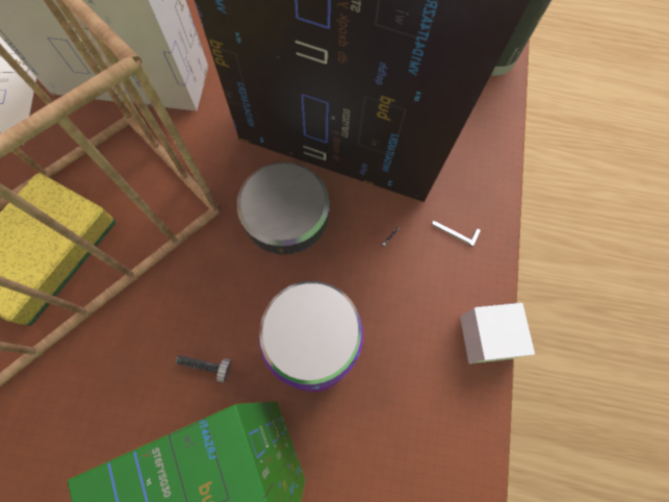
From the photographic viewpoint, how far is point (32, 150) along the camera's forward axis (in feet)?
1.499

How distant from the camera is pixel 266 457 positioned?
0.229 meters

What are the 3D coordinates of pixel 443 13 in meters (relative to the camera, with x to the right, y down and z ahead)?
(0.061, -0.133, 0.238)

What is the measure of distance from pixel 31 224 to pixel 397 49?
0.345 meters

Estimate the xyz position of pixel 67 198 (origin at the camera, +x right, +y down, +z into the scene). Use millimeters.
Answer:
(-239, -48, 409)

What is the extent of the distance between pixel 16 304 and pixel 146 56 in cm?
23.8

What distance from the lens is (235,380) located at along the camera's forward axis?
0.394 meters

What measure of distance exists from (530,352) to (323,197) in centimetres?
22.4

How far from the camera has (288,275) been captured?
1.390 feet

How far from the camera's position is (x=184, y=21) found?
0.414 m

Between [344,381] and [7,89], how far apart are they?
0.463 meters

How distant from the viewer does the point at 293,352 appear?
25.6 centimetres

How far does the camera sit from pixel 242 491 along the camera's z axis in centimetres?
19.0

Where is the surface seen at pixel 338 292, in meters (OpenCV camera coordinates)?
(0.003, 0.024, 0.267)

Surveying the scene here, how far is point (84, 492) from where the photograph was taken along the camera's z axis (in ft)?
0.621

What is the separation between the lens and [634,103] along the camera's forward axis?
4.274 ft
